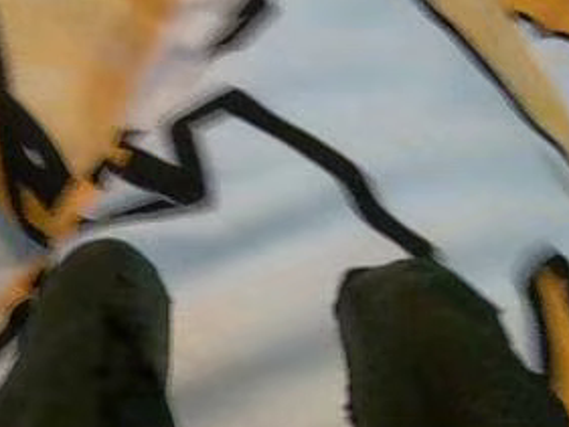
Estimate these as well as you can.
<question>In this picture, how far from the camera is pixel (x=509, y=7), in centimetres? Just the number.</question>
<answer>35.8</answer>
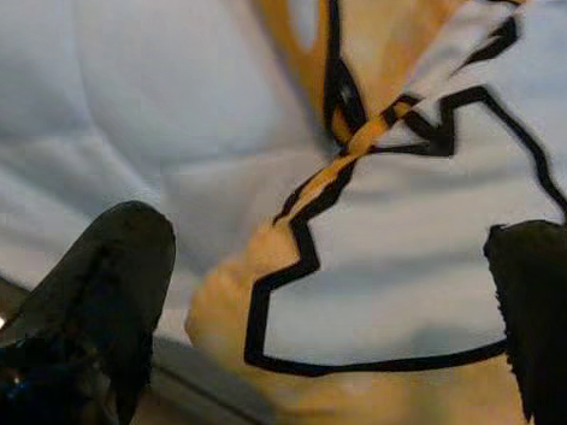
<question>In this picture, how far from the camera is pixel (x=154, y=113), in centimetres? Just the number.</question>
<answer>20.9</answer>
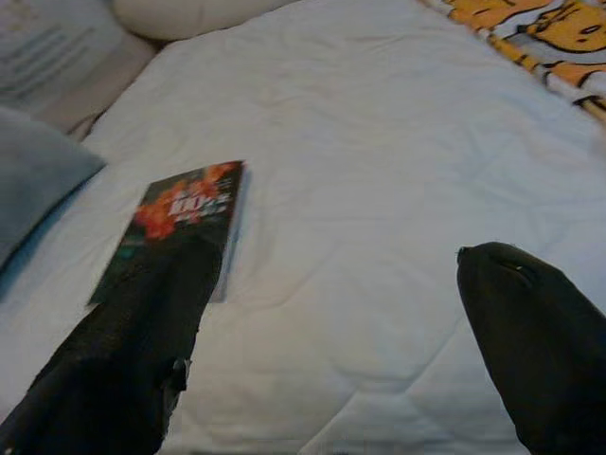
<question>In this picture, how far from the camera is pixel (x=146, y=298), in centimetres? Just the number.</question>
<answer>6.7</answer>
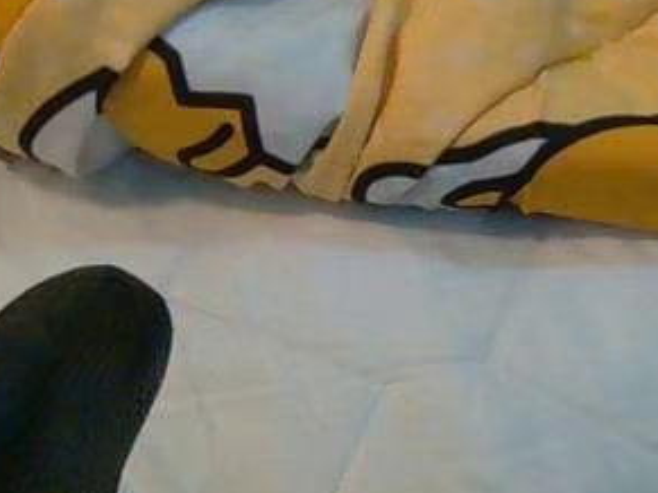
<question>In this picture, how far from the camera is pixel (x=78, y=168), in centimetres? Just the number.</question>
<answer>36.5</answer>
